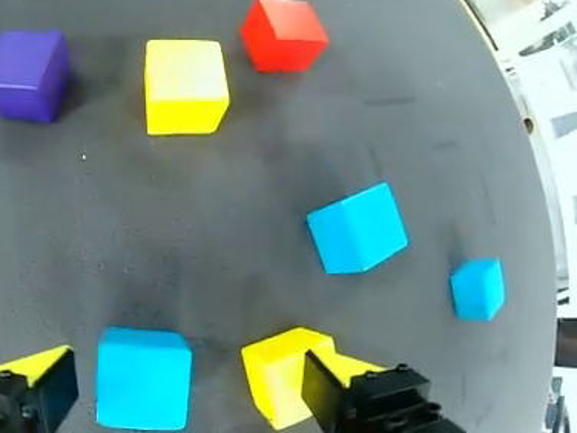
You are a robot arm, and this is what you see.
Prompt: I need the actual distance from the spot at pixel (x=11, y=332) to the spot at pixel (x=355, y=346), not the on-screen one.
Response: 0.159 meters

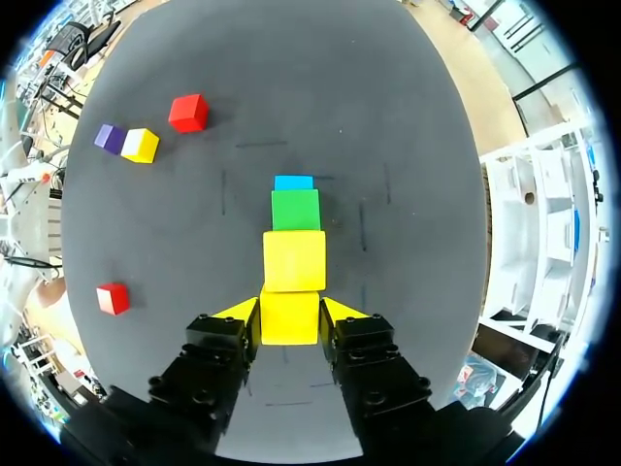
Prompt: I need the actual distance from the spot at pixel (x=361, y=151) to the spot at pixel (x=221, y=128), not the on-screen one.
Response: 0.145 meters

